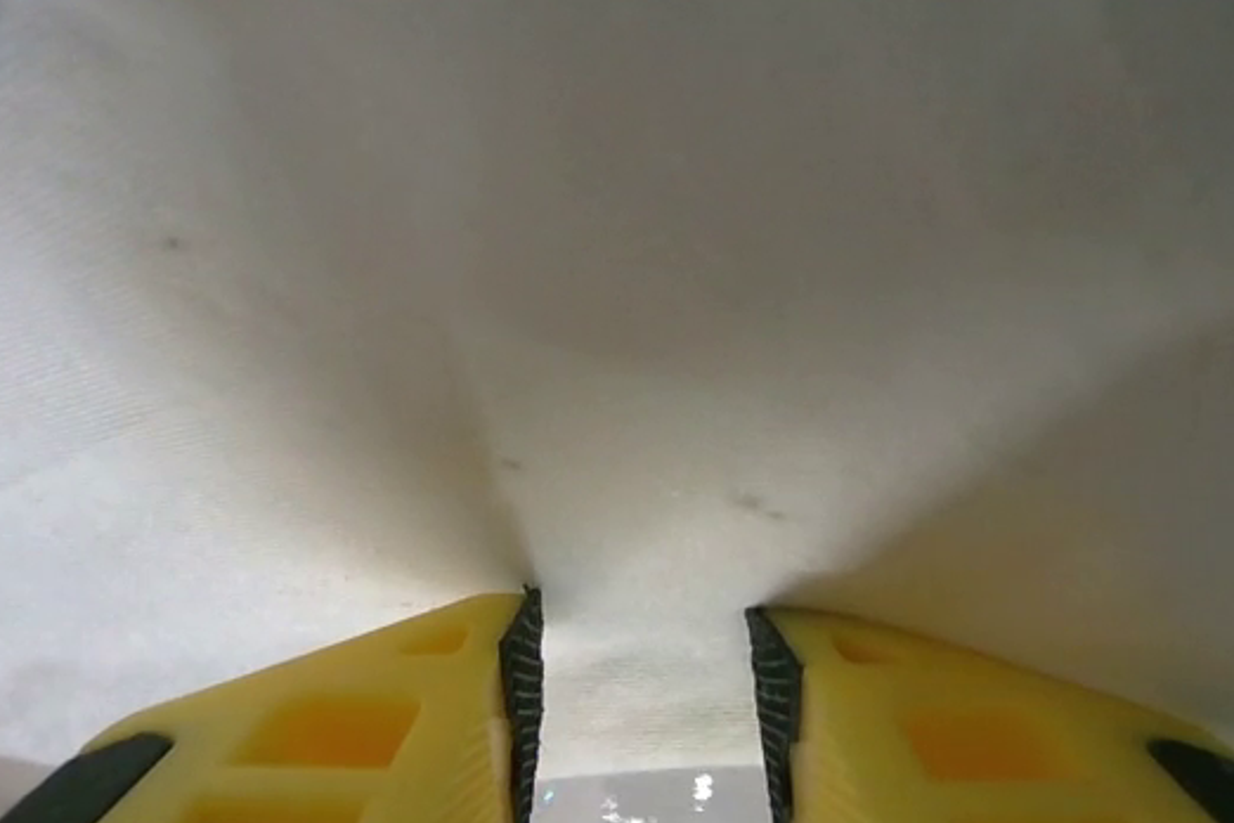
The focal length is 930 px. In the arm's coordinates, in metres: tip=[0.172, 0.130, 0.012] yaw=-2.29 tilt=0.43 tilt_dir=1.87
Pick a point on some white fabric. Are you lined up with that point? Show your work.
White fabric: pixel (466, 164)
Going straight down, the gripper lands at: (663, 609)
Gap right in the image ~ -0.015 m
Gap up in the image ~ 0.053 m
Image right, in the arm's axes = (cos(yaw), sin(yaw)) = (cos(-2.29), sin(-2.29)) = (-0.659, -0.752)
Image up, in the arm's axes = (-sin(yaw), cos(yaw)) = (0.752, -0.659)
Move = gap right * image right + gap up * image up = -0.015 * (-0.659, -0.752) + 0.053 * (0.752, -0.659) = (0.050, -0.024) m
Goal = tip + move = (0.172, 0.130) + (0.050, -0.024) = (0.222, 0.106) m
Length of the move = sqrt(0.050**2 + (-0.024)**2) = 0.055 m
Lined up (within 0.02 m)? 0.055 >= 0.02, so no
